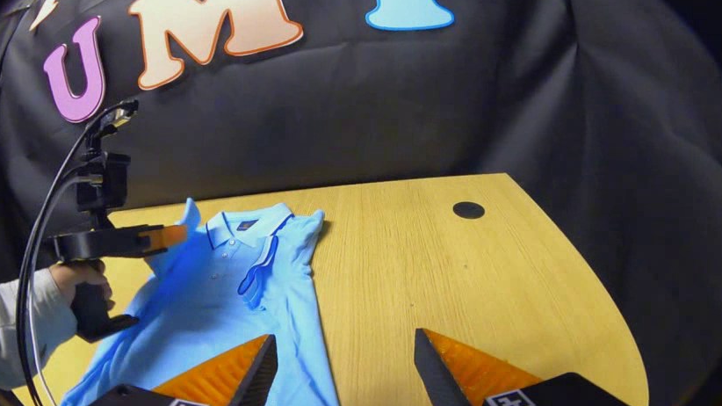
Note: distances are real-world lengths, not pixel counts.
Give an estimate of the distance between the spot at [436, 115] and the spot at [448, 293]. 38.5 cm
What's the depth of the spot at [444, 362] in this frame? 10.1 cm
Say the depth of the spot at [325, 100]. 48.6 cm
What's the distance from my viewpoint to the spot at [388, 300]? 31.2 cm
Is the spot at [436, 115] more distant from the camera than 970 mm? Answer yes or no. No
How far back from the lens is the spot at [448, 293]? 31.1 cm
